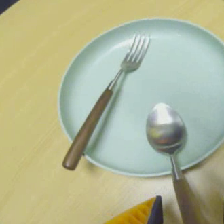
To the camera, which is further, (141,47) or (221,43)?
(141,47)

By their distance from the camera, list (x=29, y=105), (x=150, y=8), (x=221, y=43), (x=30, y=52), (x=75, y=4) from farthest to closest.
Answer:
1. (x=75, y=4)
2. (x=30, y=52)
3. (x=150, y=8)
4. (x=29, y=105)
5. (x=221, y=43)

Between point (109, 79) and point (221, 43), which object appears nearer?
point (221, 43)

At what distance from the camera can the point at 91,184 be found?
0.703 feet

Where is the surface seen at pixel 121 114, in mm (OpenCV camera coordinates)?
(10, 3, 234)

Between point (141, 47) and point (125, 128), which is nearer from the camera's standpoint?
point (125, 128)

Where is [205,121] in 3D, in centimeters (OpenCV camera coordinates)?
(9.0, 1.1, 19.9)

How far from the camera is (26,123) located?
27.6 centimetres

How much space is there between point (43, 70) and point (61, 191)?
0.625ft

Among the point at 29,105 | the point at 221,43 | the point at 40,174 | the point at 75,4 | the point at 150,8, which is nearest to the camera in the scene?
the point at 221,43

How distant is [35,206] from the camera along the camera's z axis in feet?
0.730

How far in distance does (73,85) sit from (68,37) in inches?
4.60

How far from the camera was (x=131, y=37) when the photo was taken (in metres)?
0.271

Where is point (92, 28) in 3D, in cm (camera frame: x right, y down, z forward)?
(-4.0, -14.6, 32.1)

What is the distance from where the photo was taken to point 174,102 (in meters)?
0.221

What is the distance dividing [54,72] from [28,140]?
0.111 meters

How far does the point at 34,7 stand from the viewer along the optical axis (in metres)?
0.419

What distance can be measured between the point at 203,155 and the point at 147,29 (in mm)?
191

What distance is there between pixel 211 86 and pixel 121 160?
0.422ft

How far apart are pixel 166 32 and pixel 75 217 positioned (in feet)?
0.886

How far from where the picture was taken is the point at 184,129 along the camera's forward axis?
0.198 metres

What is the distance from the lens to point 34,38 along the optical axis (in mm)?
357

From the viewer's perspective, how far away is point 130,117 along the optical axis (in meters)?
0.230
